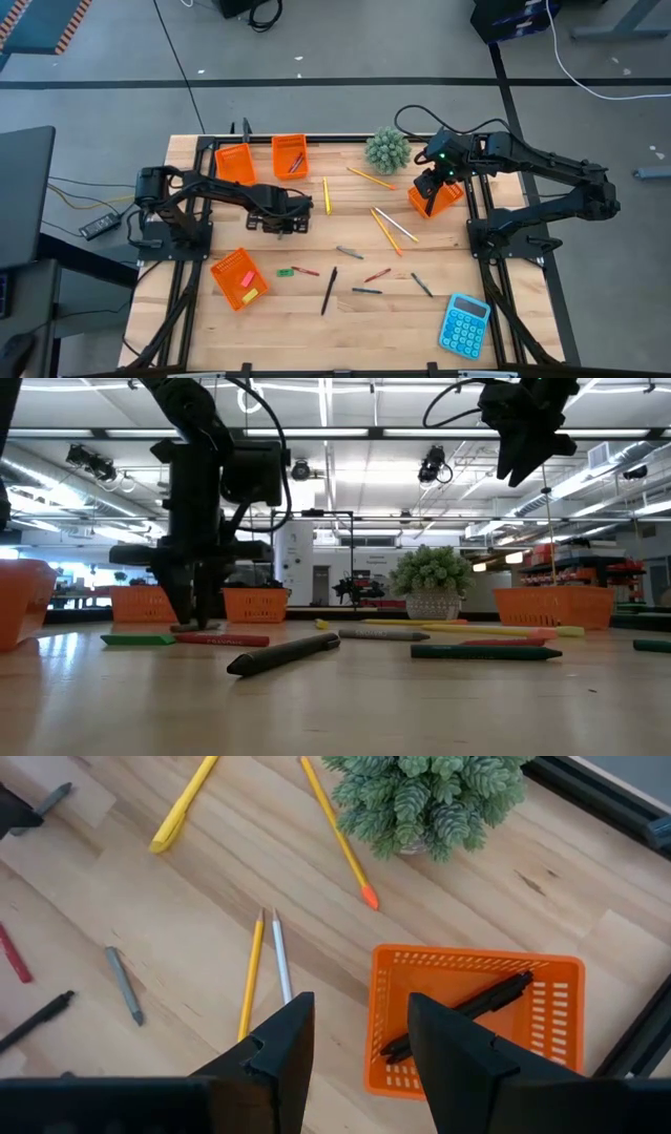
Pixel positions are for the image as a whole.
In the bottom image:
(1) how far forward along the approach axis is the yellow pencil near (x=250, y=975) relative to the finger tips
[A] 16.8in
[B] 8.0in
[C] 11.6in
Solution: [B]
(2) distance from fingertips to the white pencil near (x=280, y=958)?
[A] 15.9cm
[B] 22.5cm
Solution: [B]
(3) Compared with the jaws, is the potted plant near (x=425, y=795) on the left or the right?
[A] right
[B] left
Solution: [A]
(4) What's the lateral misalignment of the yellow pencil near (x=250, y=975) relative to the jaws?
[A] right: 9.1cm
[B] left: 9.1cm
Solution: [B]
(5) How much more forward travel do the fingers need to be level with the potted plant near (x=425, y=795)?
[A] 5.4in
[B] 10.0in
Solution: [A]
